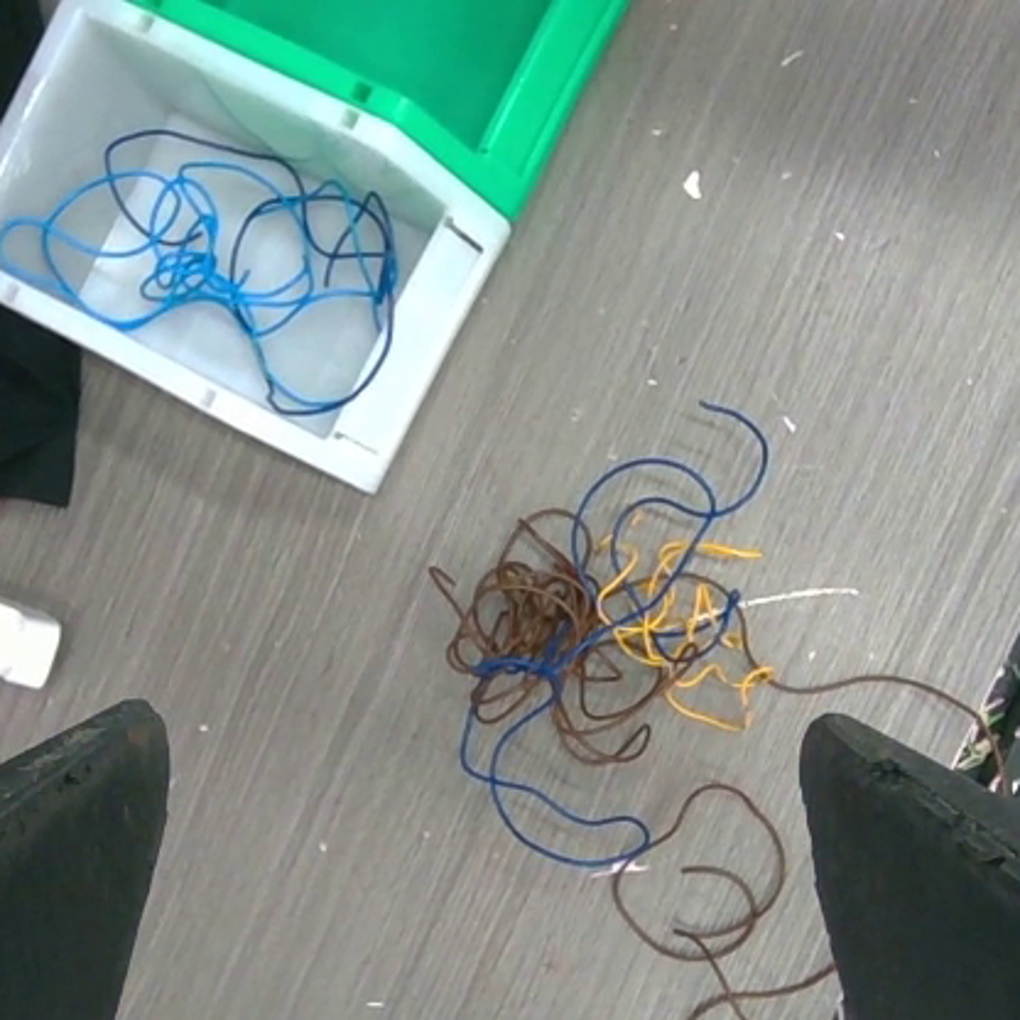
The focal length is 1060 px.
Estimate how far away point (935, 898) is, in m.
0.102
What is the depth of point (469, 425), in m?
0.446
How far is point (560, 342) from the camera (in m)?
0.442
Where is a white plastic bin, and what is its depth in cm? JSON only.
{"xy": [126, 74], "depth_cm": 42.1}
